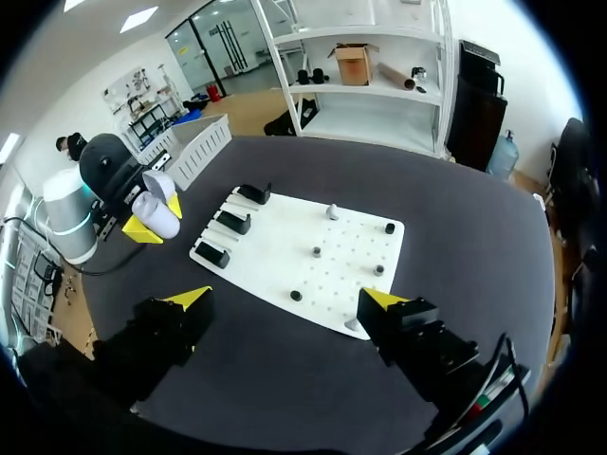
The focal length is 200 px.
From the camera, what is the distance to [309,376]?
17.0cm

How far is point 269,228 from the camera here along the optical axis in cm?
29.3

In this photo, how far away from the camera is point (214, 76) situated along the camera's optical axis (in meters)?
3.122

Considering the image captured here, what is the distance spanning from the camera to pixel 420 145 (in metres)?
1.152

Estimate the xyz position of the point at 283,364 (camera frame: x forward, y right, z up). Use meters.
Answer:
(0.185, -0.009, -0.163)

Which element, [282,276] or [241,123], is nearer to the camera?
[282,276]

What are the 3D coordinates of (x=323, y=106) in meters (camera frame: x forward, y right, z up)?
(1.756, 0.324, 1.144)

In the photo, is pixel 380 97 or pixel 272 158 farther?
pixel 380 97

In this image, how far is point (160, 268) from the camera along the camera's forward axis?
1.018 ft

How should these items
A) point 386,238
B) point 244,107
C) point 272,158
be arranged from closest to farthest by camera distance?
1. point 386,238
2. point 272,158
3. point 244,107

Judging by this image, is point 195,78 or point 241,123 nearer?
point 241,123

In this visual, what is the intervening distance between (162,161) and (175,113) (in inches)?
179.36

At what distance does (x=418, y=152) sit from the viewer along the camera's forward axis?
1.150m

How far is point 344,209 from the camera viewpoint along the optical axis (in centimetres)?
28.1

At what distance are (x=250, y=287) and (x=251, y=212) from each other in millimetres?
125

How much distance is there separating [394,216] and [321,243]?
11.1 cm

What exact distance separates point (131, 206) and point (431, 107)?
1963mm

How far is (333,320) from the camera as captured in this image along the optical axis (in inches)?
7.83

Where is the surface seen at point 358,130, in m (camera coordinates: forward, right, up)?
(1.404, 0.523, 0.714)

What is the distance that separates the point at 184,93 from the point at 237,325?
5.012m

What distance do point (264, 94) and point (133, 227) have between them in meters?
3.623

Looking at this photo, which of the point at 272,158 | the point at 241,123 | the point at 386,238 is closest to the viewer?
the point at 386,238

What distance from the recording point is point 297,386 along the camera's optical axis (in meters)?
0.166
